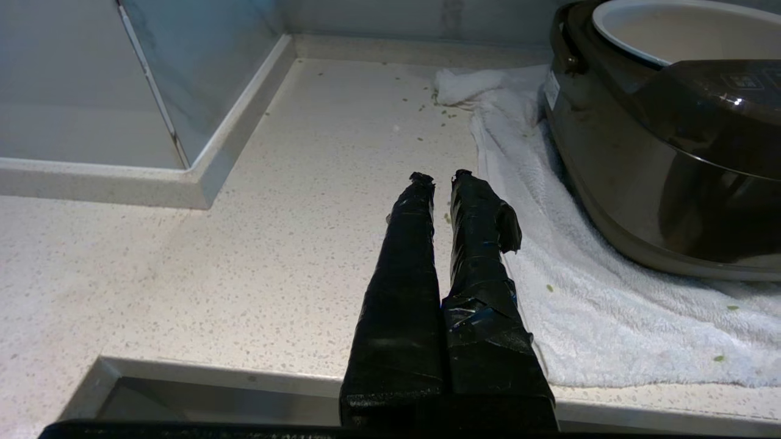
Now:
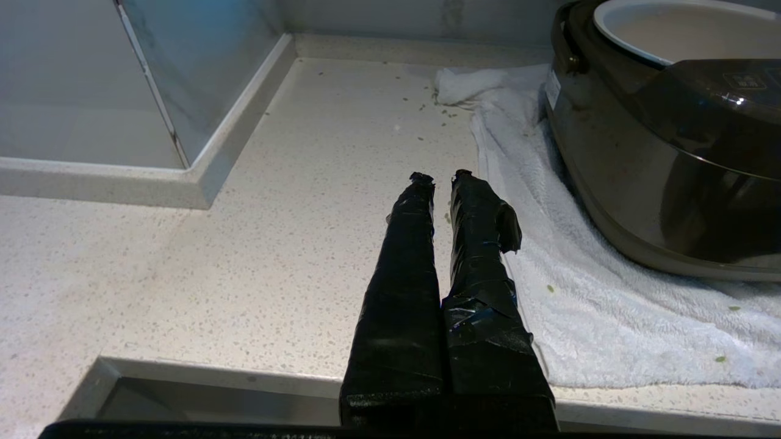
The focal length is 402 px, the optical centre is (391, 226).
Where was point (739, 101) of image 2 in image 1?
[737, 101]
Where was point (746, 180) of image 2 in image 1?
[744, 179]
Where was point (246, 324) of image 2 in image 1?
[246, 324]
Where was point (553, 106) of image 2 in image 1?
[552, 106]
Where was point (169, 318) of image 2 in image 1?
[169, 318]
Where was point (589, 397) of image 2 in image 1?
[588, 396]
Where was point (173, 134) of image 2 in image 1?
[173, 135]
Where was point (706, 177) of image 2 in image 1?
[704, 176]
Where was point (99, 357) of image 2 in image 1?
[99, 357]
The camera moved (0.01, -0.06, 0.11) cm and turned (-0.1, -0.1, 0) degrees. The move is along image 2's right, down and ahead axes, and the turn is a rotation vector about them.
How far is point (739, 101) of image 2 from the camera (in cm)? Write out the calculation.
In image 1: (737, 101)
Lens distortion: small
With the camera's turn undone = (737, 101) rotated by (0.1, 0.1, 0) degrees = (738, 100)
Shift in x = 738 - 739 = -1 px, too small to triangulate
Depth by eye ≈ 25.7 cm
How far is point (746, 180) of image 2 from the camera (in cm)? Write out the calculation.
In image 1: (744, 179)
Lens distortion: small
With the camera's turn undone = (744, 179) rotated by (0.1, 0.1, 0) degrees = (745, 178)
Shift in y = 178 - 180 = -2 px, too small to triangulate
Depth by eye ≈ 27.1 cm
